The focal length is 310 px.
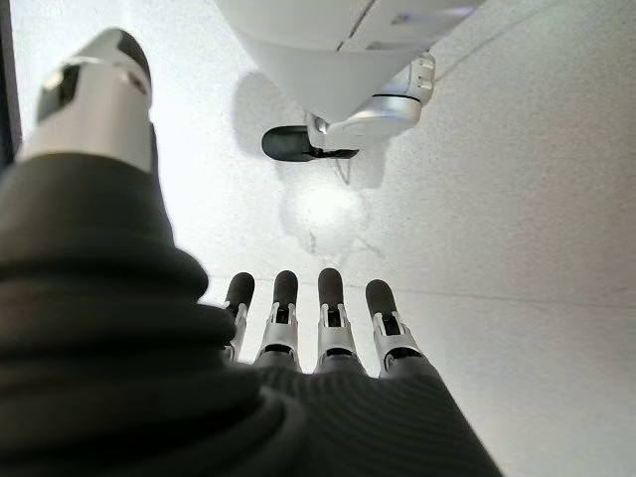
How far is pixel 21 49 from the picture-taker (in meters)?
0.634

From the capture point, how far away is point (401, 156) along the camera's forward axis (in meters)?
0.654

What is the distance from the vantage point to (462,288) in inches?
27.68

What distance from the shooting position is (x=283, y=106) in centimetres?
63.9

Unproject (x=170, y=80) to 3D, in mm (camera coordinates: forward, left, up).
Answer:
(634, 254, 281)

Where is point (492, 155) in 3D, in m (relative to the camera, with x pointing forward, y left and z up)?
(0.648, -0.398, 0.134)

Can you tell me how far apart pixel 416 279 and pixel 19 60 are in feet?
3.090

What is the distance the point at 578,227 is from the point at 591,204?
51 millimetres

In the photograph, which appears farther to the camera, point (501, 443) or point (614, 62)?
point (501, 443)

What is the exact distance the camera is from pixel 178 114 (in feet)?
2.118

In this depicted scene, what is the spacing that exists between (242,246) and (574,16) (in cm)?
77.9

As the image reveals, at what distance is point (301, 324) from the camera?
731 millimetres

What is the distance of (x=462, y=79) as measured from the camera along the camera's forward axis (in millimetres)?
625

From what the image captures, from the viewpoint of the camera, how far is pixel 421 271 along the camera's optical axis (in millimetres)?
699

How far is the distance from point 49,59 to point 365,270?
784 mm

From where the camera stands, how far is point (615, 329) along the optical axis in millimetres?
707

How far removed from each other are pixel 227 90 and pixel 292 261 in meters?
0.386

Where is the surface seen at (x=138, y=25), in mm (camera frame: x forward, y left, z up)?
(618, 307, 380)

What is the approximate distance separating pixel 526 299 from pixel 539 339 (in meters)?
0.102

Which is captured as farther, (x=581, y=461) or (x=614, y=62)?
(x=581, y=461)
